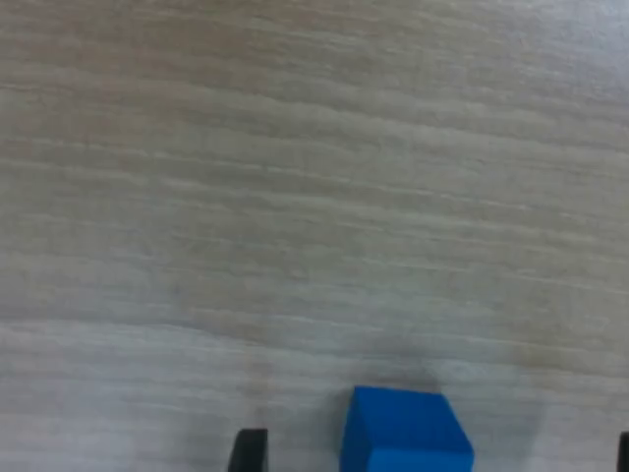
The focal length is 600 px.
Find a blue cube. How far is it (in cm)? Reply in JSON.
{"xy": [398, 430], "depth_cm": 14.4}
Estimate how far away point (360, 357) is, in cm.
15.8
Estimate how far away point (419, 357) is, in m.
0.159
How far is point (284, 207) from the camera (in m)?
0.142
